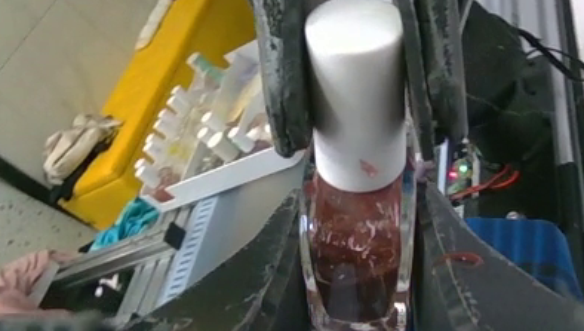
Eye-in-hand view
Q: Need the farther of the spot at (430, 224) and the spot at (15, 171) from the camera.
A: The spot at (15, 171)
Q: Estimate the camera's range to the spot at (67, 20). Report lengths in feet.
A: 9.2 feet
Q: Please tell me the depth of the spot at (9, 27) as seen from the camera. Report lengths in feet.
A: 8.6 feet
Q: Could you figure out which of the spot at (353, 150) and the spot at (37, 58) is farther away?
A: The spot at (37, 58)
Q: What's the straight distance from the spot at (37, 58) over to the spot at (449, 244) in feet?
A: 9.2 feet
